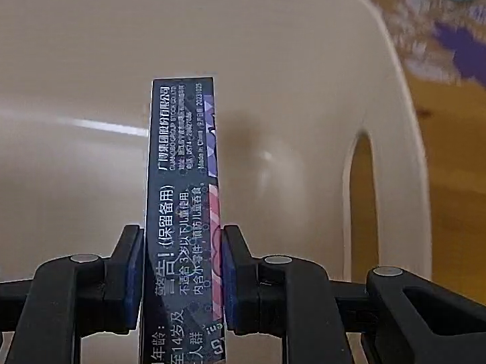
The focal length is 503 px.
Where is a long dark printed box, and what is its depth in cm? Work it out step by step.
Location: (186, 189)
Endpoints: (145, 225), (220, 225)
Span in pixels = 220 - 145 = 75 px
Actual span ≈ 2.0 cm
Depth = focal length · actual span / span in pixels = 503 · 2.0 / 75 = 13.4 cm
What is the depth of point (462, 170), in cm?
28.2
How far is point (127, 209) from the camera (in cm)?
26.1
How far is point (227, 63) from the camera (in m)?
0.252
